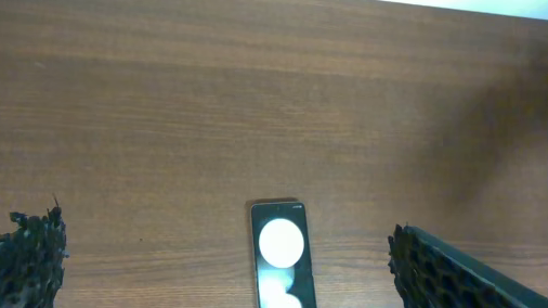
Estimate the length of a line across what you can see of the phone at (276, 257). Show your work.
Actual span: about 6.9 cm
Edge pixels: (255, 259), (310, 254)
Span in pixels = sqrt((310 - 255)^2 + (259 - 254)^2) = 55 px
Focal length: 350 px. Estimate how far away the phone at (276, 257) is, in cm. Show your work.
Distance from the camera = focal length * actual span / span in pixels = 350 * 6.9 / 55 = 43.9 cm
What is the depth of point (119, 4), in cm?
50.4
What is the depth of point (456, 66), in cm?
58.2
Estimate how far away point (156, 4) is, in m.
0.51
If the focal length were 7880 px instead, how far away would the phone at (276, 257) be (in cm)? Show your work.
Distance from the camera = focal length * actual span / span in pixels = 7880 * 6.9 / 55 = 988.6 cm
